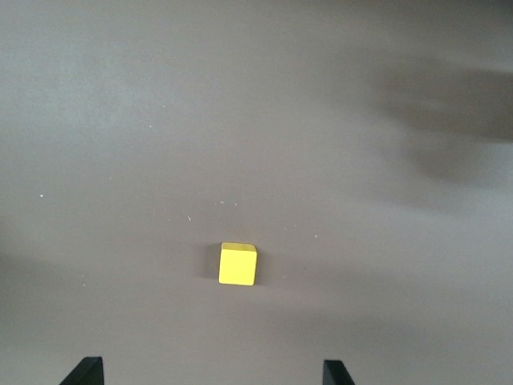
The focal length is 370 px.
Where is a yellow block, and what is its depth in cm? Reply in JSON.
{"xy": [237, 258], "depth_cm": 52.0}
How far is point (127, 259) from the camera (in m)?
0.568
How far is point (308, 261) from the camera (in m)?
0.574
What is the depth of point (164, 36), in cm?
51.3
